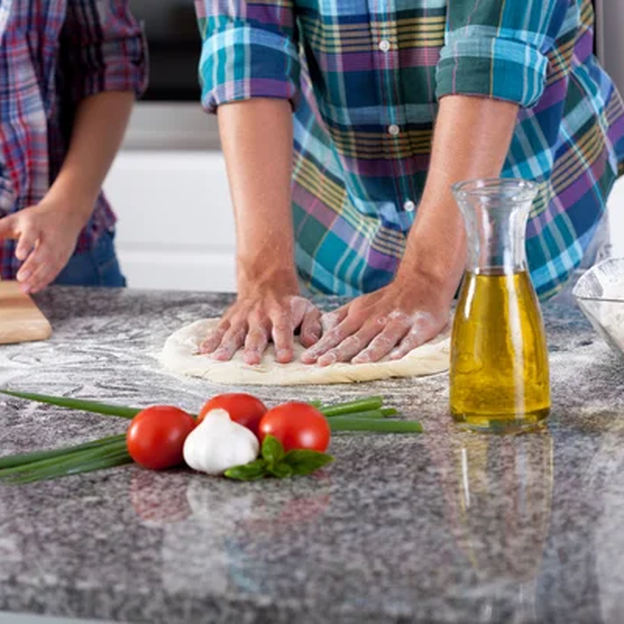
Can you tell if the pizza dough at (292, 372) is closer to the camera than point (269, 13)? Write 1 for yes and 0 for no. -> 1
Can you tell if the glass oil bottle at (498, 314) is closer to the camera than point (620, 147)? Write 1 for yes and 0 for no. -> 1
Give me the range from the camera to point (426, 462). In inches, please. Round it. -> Roughly 63 in
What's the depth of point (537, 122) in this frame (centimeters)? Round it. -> Roughly 220 cm
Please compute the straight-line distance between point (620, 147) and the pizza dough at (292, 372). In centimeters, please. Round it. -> Roughly 68 cm
